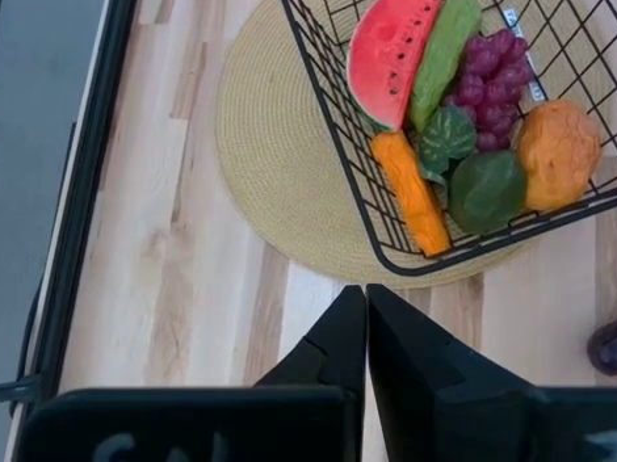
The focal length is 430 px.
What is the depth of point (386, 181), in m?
0.39
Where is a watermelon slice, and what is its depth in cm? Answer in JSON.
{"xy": [395, 24], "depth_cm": 36.8}
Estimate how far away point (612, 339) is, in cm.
31.6
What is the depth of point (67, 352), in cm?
43.3
